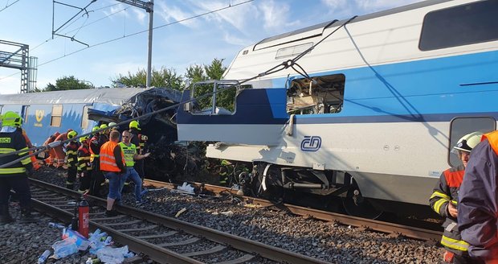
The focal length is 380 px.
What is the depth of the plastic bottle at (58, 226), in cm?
642.2
